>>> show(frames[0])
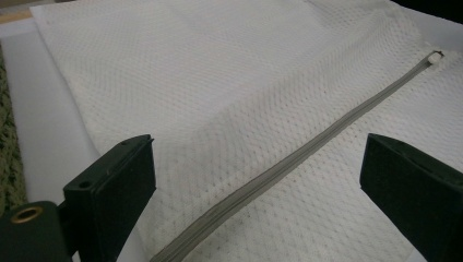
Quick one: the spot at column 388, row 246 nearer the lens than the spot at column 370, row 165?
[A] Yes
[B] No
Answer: B
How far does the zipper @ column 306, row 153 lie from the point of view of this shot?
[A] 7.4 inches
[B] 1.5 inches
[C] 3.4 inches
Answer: A
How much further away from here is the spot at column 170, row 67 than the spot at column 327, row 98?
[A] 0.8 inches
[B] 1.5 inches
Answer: B
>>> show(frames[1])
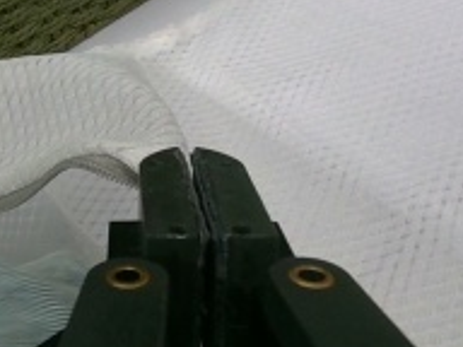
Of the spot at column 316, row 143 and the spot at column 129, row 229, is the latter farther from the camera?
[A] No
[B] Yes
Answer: A
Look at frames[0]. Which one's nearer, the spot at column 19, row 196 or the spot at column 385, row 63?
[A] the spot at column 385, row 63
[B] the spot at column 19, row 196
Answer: B
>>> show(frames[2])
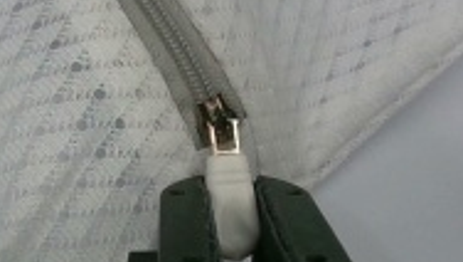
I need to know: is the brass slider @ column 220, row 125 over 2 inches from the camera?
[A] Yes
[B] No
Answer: A
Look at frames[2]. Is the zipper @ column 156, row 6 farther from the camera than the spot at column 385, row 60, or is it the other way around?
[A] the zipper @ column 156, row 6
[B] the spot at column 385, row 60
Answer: B
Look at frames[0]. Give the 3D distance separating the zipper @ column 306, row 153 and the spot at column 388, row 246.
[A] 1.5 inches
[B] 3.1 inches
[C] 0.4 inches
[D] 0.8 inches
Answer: B
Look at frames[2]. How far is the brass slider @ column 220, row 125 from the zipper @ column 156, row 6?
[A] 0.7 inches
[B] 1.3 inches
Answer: B
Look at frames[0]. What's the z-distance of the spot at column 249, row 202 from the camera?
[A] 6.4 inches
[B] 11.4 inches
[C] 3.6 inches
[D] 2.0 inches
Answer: A
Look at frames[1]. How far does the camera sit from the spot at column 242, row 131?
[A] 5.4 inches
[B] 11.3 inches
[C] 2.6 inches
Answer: B
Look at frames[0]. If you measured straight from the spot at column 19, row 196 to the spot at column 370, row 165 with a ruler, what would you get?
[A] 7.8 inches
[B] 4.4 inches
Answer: A
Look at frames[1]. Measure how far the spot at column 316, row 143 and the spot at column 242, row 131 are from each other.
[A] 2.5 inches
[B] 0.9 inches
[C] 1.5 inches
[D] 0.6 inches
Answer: C
